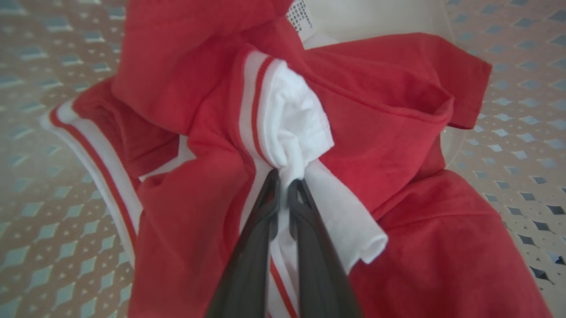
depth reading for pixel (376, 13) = 15 centimeters.
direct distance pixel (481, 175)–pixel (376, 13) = 14 centimeters.
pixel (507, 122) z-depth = 14 centimeters.
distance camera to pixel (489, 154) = 14 centimeters.
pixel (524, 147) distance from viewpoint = 13 centimeters.
